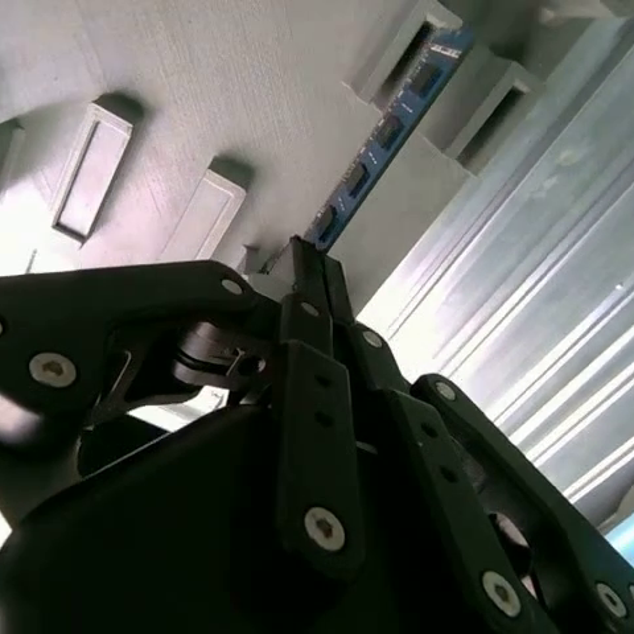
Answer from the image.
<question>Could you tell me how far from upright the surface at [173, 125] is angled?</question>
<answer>90°.</answer>
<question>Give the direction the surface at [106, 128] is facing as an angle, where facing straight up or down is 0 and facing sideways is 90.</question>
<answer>10°.</answer>
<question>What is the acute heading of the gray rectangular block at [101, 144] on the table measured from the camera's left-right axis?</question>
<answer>57°.</answer>
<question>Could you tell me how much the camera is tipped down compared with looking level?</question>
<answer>58°.</answer>
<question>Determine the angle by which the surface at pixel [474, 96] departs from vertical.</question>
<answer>0°.</answer>
